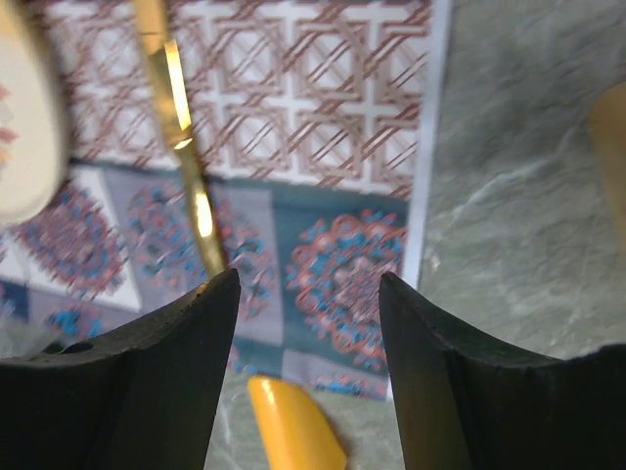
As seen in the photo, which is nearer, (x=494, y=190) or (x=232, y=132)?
(x=494, y=190)

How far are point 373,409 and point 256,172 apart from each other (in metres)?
0.194

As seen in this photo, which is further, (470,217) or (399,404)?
(470,217)

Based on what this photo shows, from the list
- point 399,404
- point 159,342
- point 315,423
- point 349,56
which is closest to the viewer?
point 159,342

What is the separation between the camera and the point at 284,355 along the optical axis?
0.906 ft

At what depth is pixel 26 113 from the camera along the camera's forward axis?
22.1cm

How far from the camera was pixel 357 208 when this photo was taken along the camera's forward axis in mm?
199

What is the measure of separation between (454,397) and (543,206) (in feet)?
0.452

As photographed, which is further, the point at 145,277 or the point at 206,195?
the point at 145,277

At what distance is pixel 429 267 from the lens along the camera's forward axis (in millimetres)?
206

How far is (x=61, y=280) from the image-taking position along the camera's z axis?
30.8 cm

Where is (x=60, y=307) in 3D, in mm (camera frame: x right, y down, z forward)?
(-216, 62, 317)

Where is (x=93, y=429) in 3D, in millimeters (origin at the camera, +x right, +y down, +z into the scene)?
(-36, 31, 61)

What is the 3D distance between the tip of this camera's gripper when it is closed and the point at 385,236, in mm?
68

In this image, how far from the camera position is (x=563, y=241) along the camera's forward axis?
178 millimetres

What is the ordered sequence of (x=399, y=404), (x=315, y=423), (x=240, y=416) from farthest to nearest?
(x=240, y=416) → (x=315, y=423) → (x=399, y=404)

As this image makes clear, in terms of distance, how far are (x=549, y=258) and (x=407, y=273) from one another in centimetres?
6.9

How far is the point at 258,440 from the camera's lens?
1.157 ft

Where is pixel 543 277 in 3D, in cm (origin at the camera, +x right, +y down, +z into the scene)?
(11.1, 2.2, 19.0)

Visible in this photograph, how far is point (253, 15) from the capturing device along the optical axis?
165 millimetres

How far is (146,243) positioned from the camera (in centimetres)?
25.7

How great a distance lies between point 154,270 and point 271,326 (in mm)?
91

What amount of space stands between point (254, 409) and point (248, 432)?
0.196ft

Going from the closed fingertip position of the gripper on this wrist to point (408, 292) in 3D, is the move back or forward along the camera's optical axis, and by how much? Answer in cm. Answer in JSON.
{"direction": "back", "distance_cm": 3.0}

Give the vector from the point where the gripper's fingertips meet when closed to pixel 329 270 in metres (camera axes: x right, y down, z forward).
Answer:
(0.011, 0.003, 0.077)

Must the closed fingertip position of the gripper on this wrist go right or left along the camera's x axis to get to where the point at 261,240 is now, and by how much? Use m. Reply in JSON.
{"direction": "left", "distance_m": 0.029}

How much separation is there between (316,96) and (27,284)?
12.03 inches
